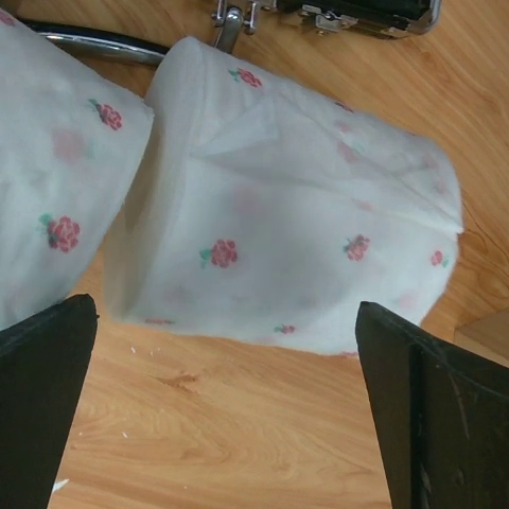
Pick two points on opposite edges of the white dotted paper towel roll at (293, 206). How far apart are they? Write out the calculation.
Real size ≈ 9.2 cm
Endpoints: (255, 342), (324, 96)
Size in pixels = √((324 - 255)² + (342 - 96)²) = 255 px
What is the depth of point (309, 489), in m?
0.334
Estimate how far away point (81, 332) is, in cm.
13.6
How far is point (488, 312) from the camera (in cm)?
35.3
